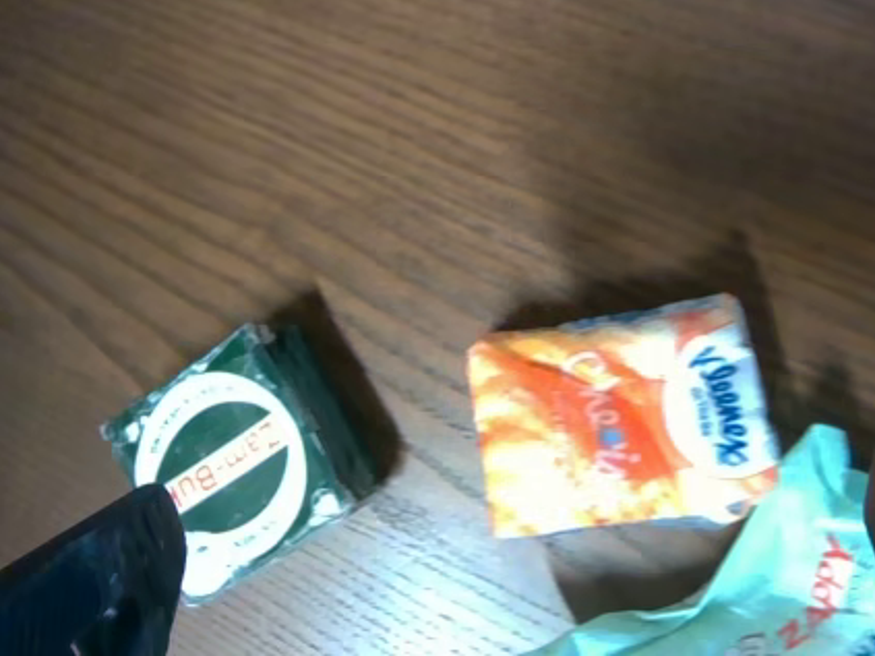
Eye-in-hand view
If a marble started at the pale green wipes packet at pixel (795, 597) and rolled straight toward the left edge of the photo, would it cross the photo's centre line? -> Yes
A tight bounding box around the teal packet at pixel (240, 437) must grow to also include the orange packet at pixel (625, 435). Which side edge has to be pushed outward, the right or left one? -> Right
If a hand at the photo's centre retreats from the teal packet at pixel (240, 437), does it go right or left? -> Right
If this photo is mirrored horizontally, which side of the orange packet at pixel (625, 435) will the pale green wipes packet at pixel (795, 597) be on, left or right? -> Left
